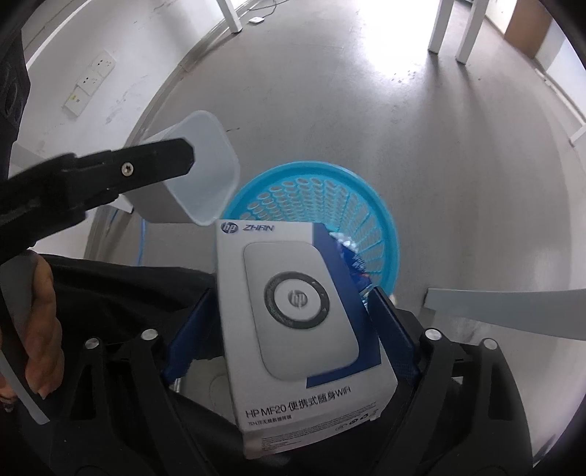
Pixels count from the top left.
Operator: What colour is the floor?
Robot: The floor is grey.
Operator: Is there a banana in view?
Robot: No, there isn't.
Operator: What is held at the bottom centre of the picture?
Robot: An HP MF20 portable WiFi box.
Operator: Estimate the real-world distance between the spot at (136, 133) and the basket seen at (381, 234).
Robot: ~94.8cm.
